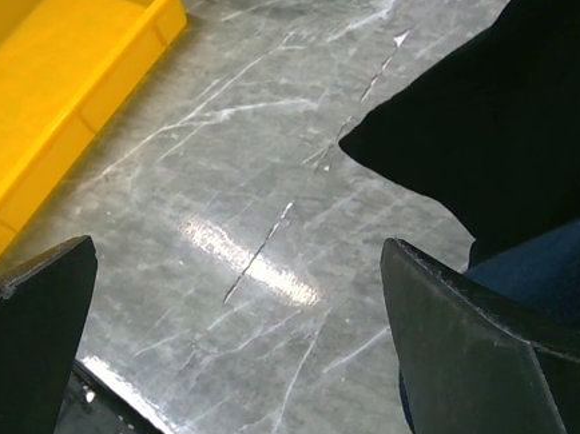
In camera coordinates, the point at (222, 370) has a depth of 41.3 centimetres.
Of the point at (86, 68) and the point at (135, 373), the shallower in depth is the point at (135, 373).
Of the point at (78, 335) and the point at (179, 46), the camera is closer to the point at (78, 335).
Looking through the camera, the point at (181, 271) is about 45.4 centimetres away.
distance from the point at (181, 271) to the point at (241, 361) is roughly 9.5 centimetres
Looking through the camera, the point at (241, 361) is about 41.4 centimetres away.
